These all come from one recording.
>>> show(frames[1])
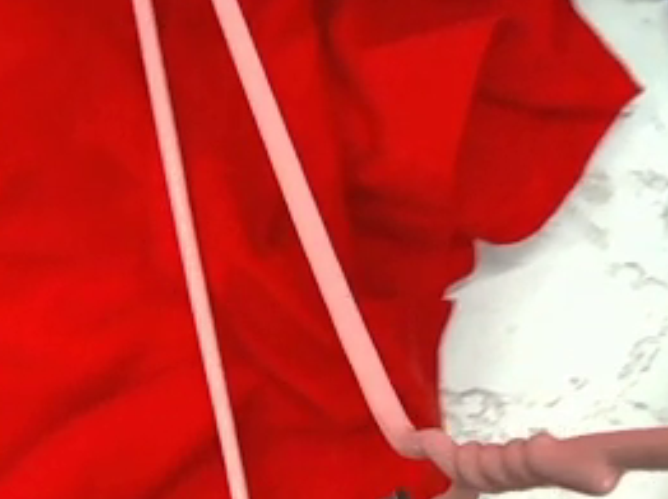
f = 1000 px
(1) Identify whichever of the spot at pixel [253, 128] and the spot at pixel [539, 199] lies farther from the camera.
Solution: I'd go with the spot at pixel [539, 199].
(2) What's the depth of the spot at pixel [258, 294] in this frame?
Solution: About 26.7cm.
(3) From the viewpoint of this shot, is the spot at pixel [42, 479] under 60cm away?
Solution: yes
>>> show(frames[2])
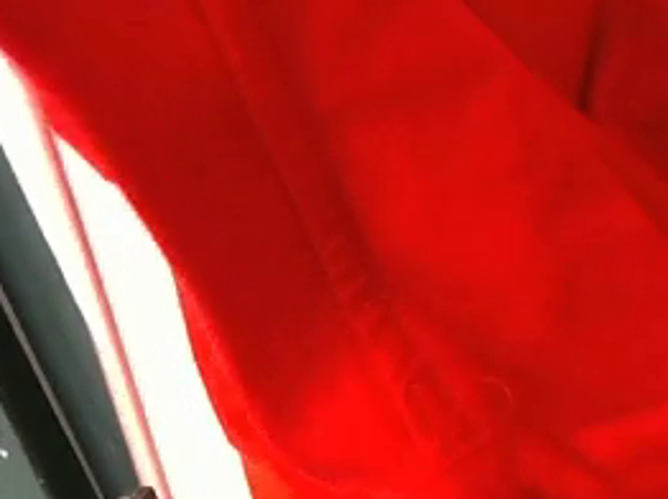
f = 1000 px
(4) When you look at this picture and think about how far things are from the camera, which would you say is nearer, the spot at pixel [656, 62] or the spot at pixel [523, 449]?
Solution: The spot at pixel [523, 449] is nearer.
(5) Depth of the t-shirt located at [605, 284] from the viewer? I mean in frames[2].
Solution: The camera is 15.7cm from the t-shirt located at [605, 284].
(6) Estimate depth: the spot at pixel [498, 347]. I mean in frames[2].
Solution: Close to 15.5cm.
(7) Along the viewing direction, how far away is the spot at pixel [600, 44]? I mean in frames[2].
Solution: It's 18.6cm away.
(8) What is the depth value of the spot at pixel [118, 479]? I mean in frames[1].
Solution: The spot at pixel [118, 479] sits about 25.6cm away.
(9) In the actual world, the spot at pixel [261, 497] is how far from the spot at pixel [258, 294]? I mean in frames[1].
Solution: Somewhere around 5.7cm.
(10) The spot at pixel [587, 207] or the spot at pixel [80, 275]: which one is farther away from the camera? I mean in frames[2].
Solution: The spot at pixel [80, 275] is the more distant one.
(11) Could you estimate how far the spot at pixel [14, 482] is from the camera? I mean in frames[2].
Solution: The depth is 28.7cm.
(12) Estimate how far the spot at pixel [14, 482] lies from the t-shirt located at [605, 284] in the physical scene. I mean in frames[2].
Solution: Roughly 19.6cm in a straight line.
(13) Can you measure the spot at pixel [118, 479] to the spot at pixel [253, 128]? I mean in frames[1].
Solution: I get 10.0cm.
